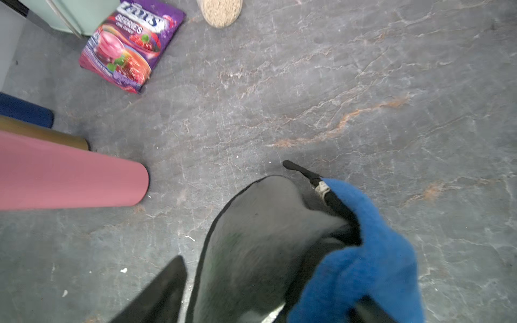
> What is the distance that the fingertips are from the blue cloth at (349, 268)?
approximately 4.6 cm
